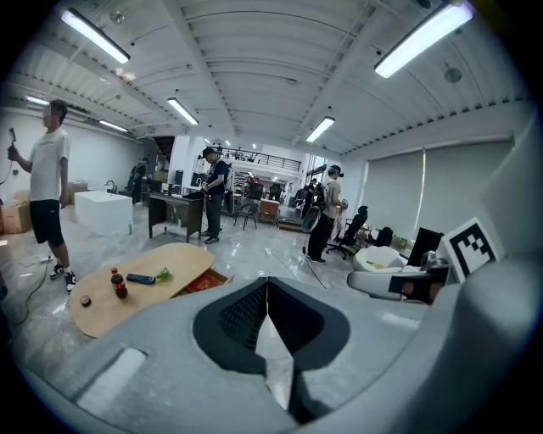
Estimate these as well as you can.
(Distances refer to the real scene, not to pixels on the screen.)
Q1. Please give distance of the spot at 269,265 from the spot at 231,246.
A1. 0.79 metres.

Q2. How far does the camera sit from the spot at 231,246?
A2. 2.19 metres.

Q3. Looking at this photo, what's the depth of the spot at 330,142?
A3. 3.55 metres.

Q4. Is the spot at 353,205 less than 2 metres from the camera? (Y/N)
A4. N.

